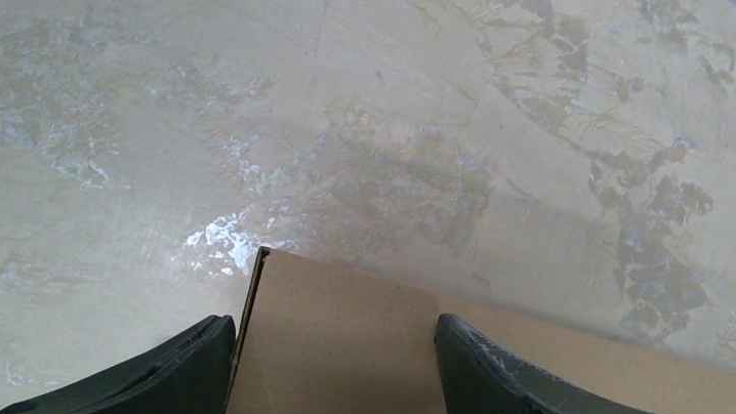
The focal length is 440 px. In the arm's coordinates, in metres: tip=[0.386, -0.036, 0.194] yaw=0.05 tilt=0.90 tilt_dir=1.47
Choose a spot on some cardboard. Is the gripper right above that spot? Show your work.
Cardboard: pixel (336, 397)
Spot straight below the gripper: (333, 324)
Offset right in the picture ≈ 0.001 m
Offset up in the picture ≈ -0.024 m
Picture right, in the arm's axes = (cos(yaw), sin(yaw)) = (cos(0.05), sin(0.05)) = (0.999, 0.050)
Picture up, in the arm's axes = (-sin(yaw), cos(yaw)) = (-0.050, 0.999)
Move = offset right × picture right + offset up × picture up = 0.001 × (0.999, 0.050) + (-0.024) × (-0.050, 0.999) = (0.002, -0.024) m
Goal = tip + move = (0.386, -0.036) + (0.002, -0.024) = (0.388, -0.060) m
Length of the move = √(0.002² + (-0.024)²) = 0.024 m
Lined up (within 0.02 m)? 0.024 ≥ 0.02, so no
